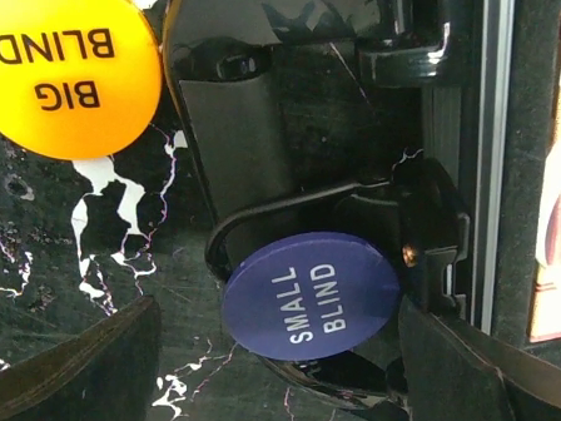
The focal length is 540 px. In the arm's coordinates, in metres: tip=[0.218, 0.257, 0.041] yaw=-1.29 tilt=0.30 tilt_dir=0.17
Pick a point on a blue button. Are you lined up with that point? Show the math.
Blue button: at (312, 291)
Going straight down, the gripper lands at: (260, 297)
Offset right in the image: about 0.014 m
Offset up in the image: about 0.006 m
Image right, in the arm's axes = (cos(yaw), sin(yaw)) = (cos(-1.29), sin(-1.29)) = (0.277, -0.961)
Image up, in the arm's axes = (-sin(yaw), cos(yaw)) = (0.961, 0.277)
Move = offset right * image right + offset up * image up = 0.014 * (0.277, -0.961) + 0.006 * (0.961, 0.277) = (0.010, -0.012) m
Goal = tip + move = (0.218, 0.257) + (0.010, -0.012) = (0.228, 0.245) m
Distance to move = sqrt(0.010^2 + (-0.012)^2) = 0.016 m
Lined up (within 0.02 m)? 0.016 < 0.02, so yes
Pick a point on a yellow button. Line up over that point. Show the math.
Yellow button: at (54, 39)
Going straight down, the gripper lands at: (260, 297)
Offset right in the image: about -0.047 m
Offset up in the image: about 0.066 m
Image right, in the arm's axes = (cos(yaw), sin(yaw)) = (cos(-1.29), sin(-1.29)) = (0.277, -0.961)
Image up, in the arm's axes = (-sin(yaw), cos(yaw)) = (0.961, 0.277)
Move = offset right * image right + offset up * image up = -0.047 * (0.277, -0.961) + 0.066 * (0.961, 0.277) = (0.050, 0.063) m
Goal = tip + move = (0.218, 0.257) + (0.050, 0.063) = (0.268, 0.320) m
Distance to move = sqrt(0.050^2 + 0.063^2) = 0.080 m
Lined up before the move (within 0.02 m)? 0.080 >= 0.02, so no
